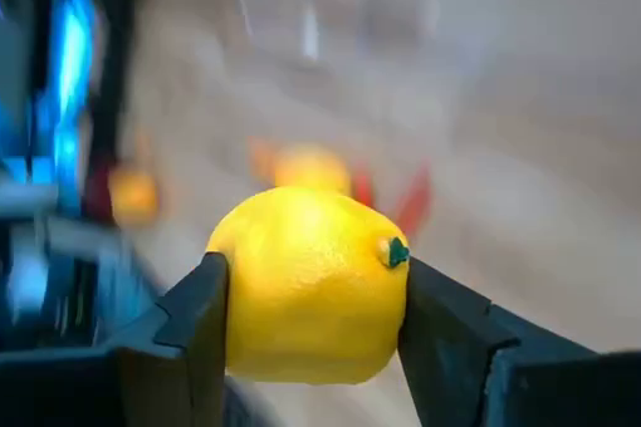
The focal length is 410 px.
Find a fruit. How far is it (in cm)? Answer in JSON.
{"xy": [316, 251], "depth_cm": 8.9}
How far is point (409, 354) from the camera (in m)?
0.090
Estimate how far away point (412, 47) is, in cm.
30.3
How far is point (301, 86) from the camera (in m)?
0.383
